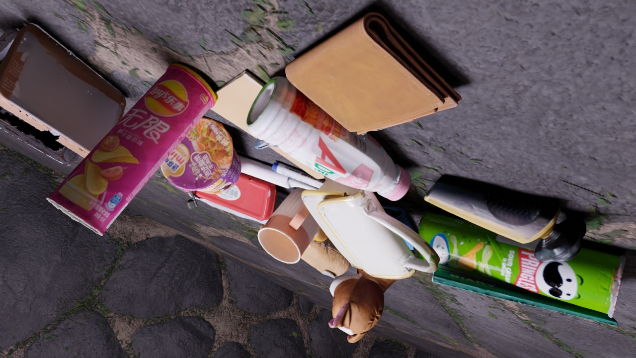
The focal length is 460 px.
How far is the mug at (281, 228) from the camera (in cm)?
77.0
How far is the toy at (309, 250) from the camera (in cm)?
102.3
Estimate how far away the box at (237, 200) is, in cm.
86.9
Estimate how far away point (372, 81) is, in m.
0.379
